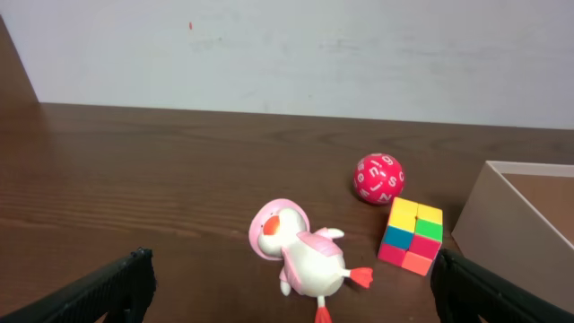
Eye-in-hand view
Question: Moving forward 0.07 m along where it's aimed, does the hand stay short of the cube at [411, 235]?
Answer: Yes.

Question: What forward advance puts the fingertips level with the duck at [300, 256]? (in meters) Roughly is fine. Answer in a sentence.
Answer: The approach-axis offset between the TCP and the duck at [300, 256] is 0.12 m.

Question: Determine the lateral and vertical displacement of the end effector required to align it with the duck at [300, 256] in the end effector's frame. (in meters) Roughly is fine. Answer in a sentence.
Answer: The sideways and vertical offset from the gripper's axis to the duck at [300, 256] is 0.01 m right and 0.11 m down.

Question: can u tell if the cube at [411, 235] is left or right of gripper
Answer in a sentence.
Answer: The cube at [411, 235] lies to the gripper's right.

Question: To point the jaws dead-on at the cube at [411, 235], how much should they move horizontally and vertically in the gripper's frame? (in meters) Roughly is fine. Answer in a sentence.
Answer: The in-plane displacement from the gripper axis to the cube at [411, 235] amounts to 0.11 m right and 0.11 m down.

